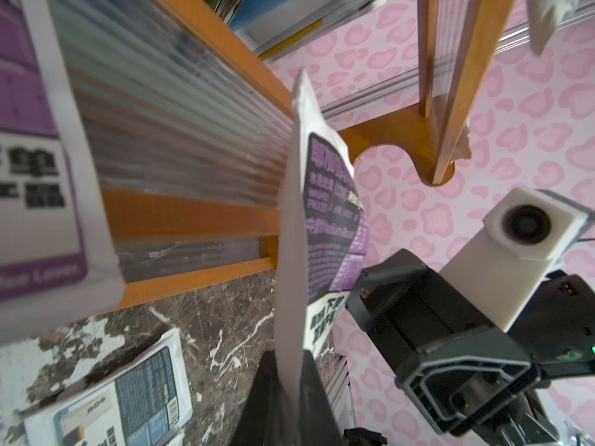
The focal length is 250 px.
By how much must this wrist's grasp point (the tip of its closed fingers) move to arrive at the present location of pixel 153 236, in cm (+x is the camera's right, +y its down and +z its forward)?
(-5.9, -4.5, 1.0)

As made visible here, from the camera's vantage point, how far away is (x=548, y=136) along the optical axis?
23.80 inches

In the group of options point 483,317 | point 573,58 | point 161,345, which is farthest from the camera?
point 573,58

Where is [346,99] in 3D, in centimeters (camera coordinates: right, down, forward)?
(14.6, -35.1, 76.3)

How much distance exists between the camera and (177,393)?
0.260 m

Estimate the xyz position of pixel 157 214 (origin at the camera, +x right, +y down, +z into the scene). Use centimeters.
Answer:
(-6.3, -0.4, 10.9)

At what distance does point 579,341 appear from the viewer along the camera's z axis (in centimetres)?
17.6

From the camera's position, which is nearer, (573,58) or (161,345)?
(161,345)

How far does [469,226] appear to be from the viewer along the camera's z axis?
66.9 centimetres

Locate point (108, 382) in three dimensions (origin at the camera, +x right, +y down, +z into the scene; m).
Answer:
(-0.163, 0.128, 0.208)

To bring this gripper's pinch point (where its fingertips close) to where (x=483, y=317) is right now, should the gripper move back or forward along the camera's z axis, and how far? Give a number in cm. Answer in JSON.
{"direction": "forward", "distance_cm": 6.5}

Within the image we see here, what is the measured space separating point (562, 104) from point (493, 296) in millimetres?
707

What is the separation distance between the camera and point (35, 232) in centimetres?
6.2

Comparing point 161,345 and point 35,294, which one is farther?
point 161,345

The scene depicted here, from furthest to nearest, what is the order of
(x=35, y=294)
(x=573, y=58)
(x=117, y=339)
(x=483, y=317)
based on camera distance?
1. (x=573, y=58)
2. (x=117, y=339)
3. (x=483, y=317)
4. (x=35, y=294)

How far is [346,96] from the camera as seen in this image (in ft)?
2.485

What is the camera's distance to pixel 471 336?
145 mm

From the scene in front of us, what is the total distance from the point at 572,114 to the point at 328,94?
1.841 feet

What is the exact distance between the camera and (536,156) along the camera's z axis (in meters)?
0.614

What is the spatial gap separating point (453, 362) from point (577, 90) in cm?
78.2

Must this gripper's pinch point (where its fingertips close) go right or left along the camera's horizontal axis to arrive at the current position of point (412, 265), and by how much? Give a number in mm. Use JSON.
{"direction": "right", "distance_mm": 85}

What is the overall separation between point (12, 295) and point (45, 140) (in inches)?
1.58

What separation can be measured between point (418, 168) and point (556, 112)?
1.737 feet

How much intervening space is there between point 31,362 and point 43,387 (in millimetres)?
20

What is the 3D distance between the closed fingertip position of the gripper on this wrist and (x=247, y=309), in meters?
0.318

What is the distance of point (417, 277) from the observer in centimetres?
18.5
